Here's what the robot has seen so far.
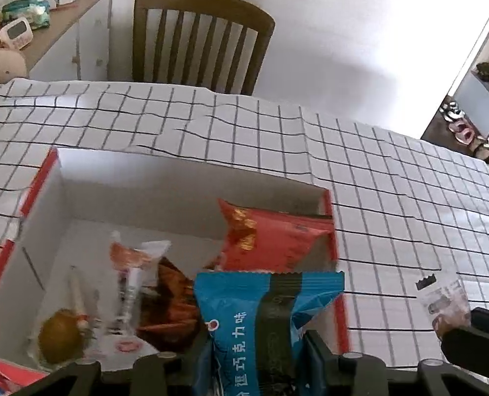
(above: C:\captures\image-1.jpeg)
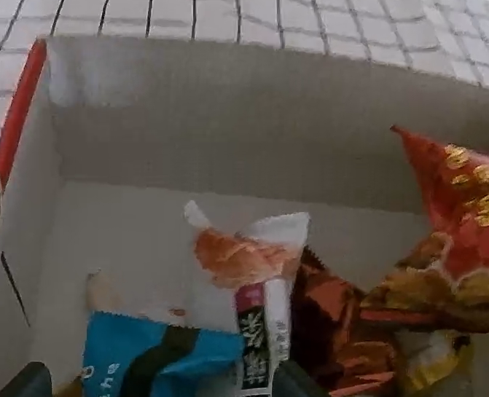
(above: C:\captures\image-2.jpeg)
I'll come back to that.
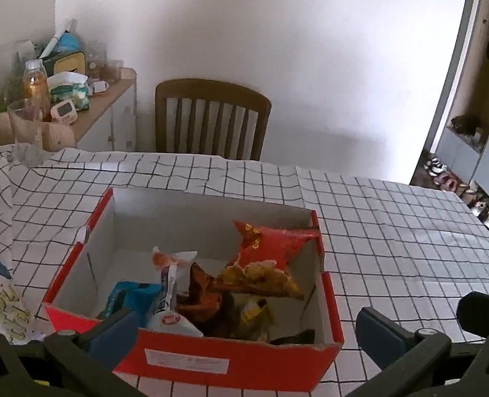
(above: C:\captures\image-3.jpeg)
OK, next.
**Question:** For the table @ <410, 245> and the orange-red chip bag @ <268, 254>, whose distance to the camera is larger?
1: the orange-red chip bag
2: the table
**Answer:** 2

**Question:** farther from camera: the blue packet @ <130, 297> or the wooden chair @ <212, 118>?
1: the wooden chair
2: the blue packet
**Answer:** 1

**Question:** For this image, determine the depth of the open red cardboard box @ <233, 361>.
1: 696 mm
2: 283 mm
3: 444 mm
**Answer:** 2

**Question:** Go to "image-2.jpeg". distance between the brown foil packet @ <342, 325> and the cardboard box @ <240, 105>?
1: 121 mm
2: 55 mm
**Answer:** 1

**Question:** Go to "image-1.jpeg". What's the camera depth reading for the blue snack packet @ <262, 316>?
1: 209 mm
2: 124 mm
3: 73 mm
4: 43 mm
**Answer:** 2

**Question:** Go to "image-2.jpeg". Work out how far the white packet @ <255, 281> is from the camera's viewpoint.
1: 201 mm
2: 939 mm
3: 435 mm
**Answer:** 1

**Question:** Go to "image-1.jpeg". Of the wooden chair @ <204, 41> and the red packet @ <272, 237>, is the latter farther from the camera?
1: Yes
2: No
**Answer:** 2

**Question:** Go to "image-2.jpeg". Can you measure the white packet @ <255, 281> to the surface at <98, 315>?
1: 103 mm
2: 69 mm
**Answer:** 2

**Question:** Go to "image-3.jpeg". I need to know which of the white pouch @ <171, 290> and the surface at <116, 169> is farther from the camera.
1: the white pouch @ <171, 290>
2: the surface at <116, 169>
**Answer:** 2

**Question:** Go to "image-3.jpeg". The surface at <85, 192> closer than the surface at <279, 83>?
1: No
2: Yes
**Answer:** 2

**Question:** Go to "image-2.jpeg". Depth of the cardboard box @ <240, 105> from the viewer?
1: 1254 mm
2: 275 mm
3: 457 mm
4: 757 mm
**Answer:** 2

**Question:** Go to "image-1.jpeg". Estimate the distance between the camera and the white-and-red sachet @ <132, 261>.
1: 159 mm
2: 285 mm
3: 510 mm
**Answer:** 2

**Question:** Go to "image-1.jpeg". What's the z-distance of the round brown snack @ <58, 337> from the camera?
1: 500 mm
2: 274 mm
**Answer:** 2

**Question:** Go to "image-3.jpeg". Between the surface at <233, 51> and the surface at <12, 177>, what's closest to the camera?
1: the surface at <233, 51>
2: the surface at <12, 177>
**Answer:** 2

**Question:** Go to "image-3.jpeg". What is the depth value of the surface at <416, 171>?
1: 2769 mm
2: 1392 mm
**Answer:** 1

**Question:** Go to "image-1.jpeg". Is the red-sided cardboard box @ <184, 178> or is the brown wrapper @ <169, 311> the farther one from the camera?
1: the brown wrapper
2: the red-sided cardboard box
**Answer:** 2

